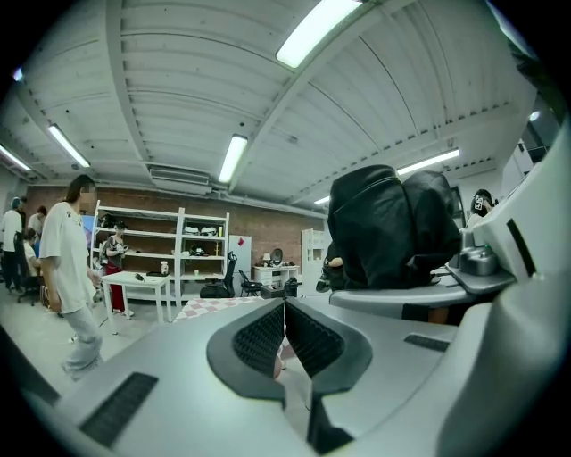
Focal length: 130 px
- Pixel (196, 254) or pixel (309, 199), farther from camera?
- pixel (309, 199)
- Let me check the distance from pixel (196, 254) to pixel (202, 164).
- 1.95 metres
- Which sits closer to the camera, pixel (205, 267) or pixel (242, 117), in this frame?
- pixel (242, 117)
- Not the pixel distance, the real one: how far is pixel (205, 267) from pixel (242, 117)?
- 3.34 metres
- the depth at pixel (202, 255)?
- 2.62 metres
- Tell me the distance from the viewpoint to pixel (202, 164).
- 2.48 metres
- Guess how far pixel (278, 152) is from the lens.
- 2.32 metres
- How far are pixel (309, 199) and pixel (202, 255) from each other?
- 3.61 metres
